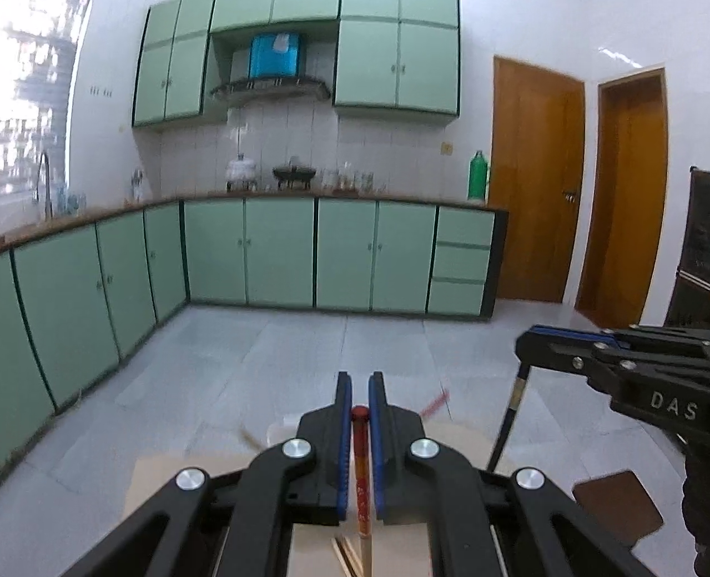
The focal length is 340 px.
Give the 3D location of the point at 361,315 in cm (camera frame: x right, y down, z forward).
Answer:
(4.0, 17.5, 225.0)

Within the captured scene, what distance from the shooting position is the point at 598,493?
0.563 metres

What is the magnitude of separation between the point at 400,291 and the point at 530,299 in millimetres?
1347

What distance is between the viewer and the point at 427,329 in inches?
81.88

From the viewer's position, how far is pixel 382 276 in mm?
2121

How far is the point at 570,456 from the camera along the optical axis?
100.2 cm

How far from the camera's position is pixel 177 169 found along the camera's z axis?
245.7 cm

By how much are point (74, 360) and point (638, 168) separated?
3664 millimetres

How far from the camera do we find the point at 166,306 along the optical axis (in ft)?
6.325

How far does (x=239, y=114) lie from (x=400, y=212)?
152.2cm

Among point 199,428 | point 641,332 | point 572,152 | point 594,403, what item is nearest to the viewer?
point 641,332

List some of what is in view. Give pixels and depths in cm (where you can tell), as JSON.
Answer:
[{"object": "wooden chopstick", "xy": [364, 515]}, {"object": "beige table", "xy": [313, 565], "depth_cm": 28.0}, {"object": "brown stool", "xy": [615, 503], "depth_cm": 51.2}]

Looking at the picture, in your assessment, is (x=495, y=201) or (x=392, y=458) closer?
(x=392, y=458)

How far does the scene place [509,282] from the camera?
264.8cm

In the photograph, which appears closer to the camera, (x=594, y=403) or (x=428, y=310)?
(x=594, y=403)

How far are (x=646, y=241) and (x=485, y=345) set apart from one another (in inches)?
59.36

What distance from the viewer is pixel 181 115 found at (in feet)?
6.313

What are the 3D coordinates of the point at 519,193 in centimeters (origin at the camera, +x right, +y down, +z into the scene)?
(129.9, -76.1, 241.0)
